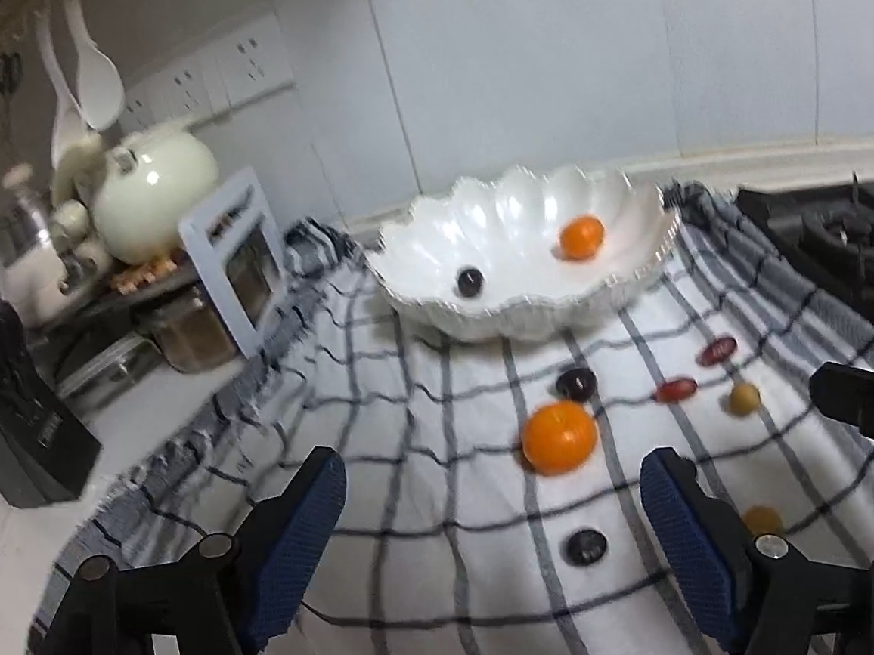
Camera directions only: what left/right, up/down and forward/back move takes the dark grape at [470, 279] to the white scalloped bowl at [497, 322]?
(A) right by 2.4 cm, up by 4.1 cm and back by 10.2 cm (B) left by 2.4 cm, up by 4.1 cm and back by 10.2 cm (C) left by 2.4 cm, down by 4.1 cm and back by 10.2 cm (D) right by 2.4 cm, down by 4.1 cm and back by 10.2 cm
(D)
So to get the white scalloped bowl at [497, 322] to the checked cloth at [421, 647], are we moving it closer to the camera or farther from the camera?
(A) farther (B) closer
(B)
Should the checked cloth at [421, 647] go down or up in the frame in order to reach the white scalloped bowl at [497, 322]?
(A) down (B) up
(B)
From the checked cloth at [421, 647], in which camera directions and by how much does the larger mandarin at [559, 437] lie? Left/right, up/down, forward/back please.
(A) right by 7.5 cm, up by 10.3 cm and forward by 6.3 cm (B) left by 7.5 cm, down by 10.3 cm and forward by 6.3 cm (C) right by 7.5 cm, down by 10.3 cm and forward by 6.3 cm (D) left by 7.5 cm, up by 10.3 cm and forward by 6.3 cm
(A)
